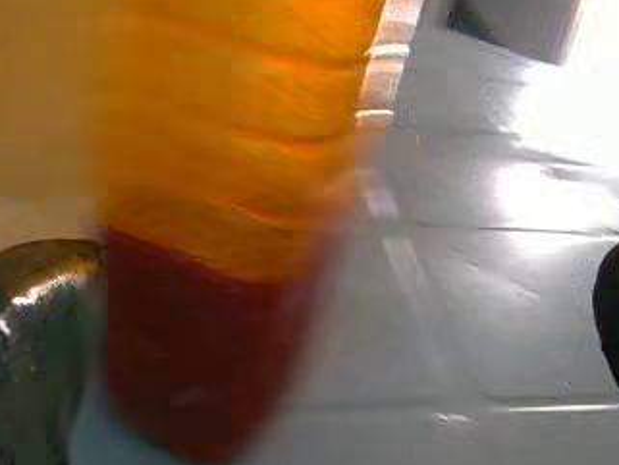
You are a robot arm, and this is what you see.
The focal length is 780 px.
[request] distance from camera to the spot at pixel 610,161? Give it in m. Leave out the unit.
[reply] 0.422
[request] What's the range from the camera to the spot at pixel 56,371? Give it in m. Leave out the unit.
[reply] 0.081
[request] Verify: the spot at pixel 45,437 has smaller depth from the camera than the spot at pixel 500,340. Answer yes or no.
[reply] yes
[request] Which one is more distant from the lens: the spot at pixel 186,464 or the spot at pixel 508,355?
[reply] spot at pixel 508,355
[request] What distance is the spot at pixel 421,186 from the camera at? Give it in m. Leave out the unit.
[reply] 0.340
